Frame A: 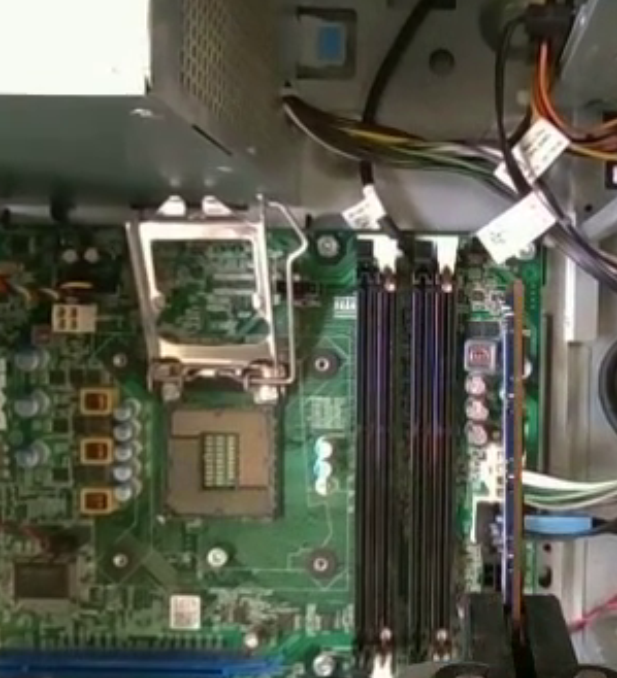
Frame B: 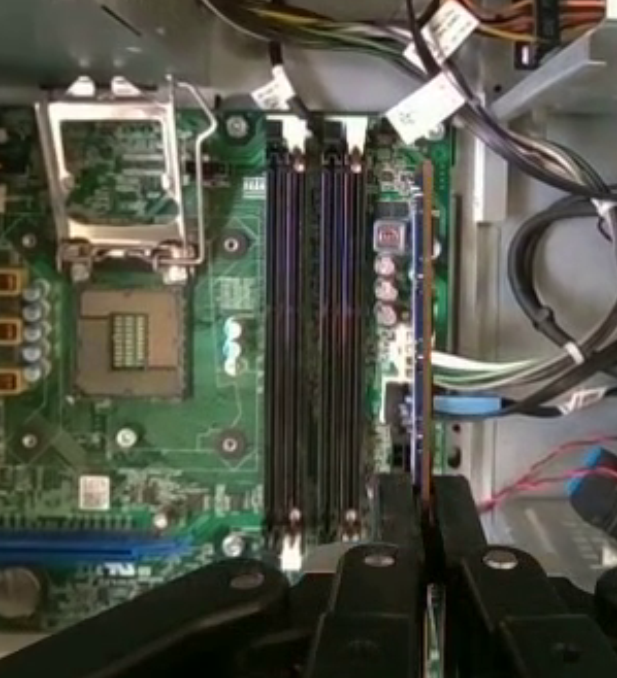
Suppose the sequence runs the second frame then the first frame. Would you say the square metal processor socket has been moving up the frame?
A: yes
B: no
B: no
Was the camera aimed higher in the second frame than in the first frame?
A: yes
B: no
B: no
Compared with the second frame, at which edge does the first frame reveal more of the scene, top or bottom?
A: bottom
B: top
B: top
